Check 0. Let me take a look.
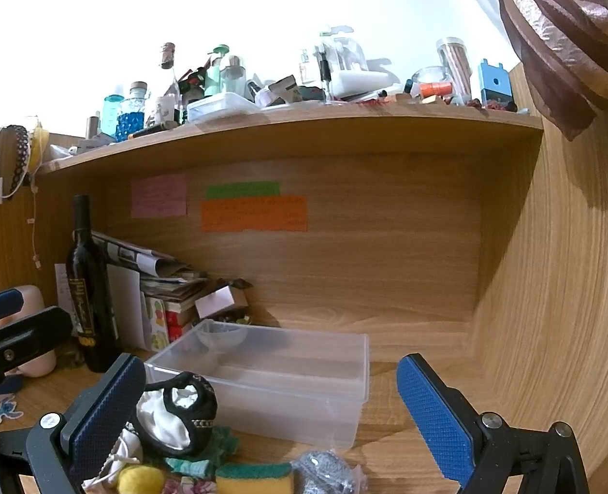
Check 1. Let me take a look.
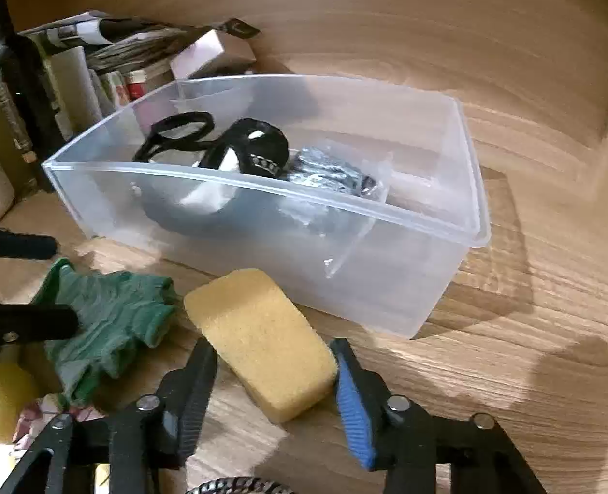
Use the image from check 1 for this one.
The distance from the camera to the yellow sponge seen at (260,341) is 101 millimetres.
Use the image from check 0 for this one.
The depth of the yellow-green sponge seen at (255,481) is 181 millimetres.
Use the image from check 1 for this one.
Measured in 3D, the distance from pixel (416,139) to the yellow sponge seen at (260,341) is 192 millimetres.
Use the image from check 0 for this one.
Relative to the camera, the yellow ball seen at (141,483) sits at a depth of 156 millimetres.
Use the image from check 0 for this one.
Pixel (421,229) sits 475 millimetres from the camera.
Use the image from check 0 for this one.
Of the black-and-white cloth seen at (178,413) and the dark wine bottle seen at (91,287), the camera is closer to the black-and-white cloth.
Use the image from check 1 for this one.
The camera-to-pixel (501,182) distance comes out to 227 millimetres.
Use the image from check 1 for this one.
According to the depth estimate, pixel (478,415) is 67 millimetres from the camera.
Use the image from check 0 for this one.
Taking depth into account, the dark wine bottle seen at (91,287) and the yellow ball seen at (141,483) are 308 millimetres apart.
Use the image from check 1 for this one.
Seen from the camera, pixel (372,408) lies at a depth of 74 millimetres.
